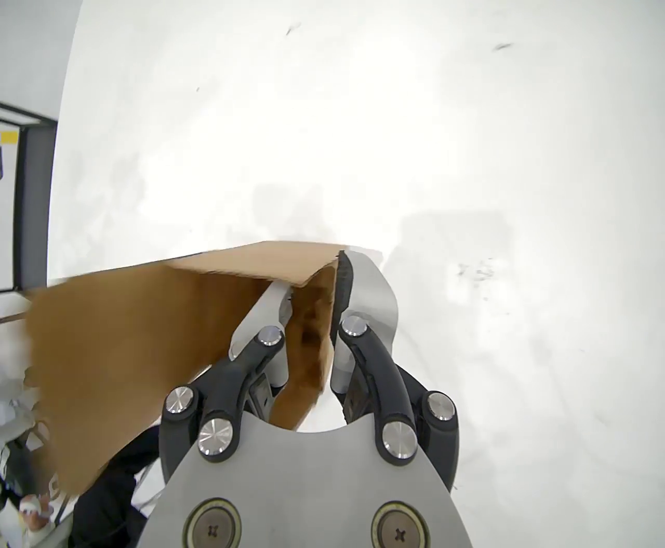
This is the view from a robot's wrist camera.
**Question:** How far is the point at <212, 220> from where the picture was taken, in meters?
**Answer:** 0.273 meters

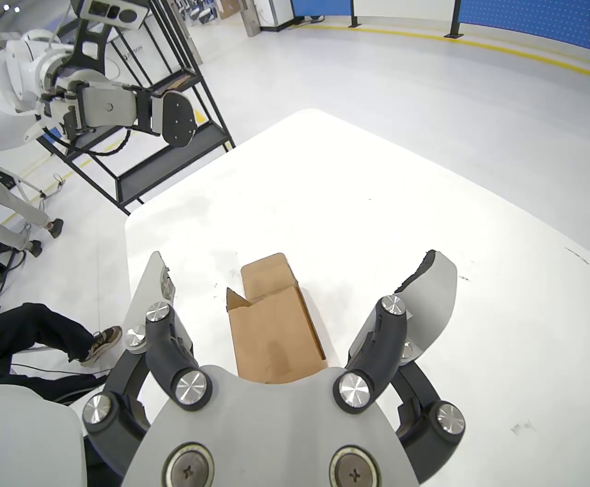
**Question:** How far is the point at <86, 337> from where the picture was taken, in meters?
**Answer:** 0.927 meters

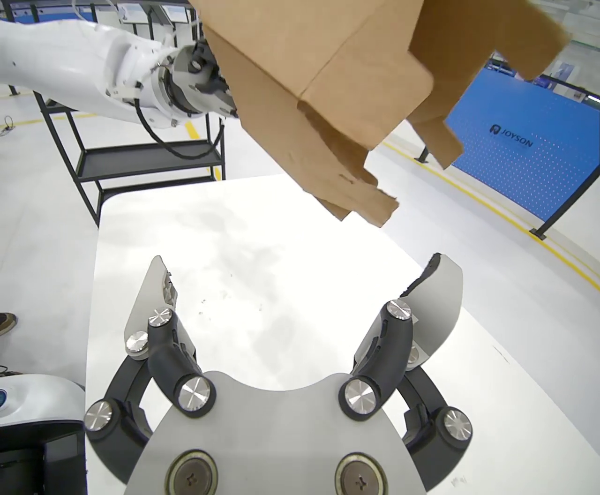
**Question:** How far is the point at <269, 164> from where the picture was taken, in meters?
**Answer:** 2.103 meters

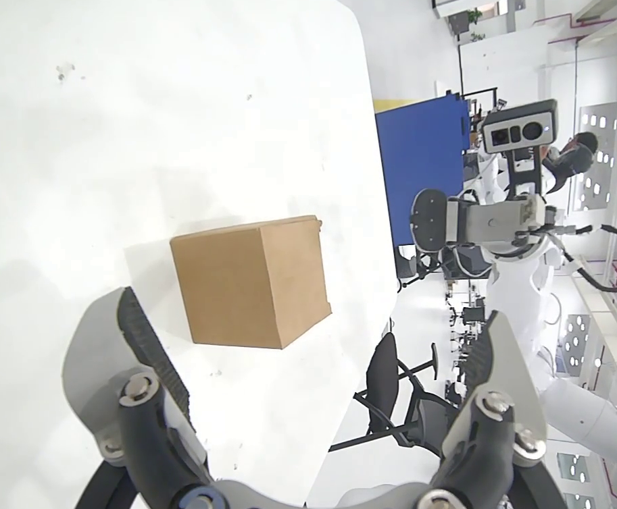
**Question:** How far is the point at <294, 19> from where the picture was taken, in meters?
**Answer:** 0.425 meters

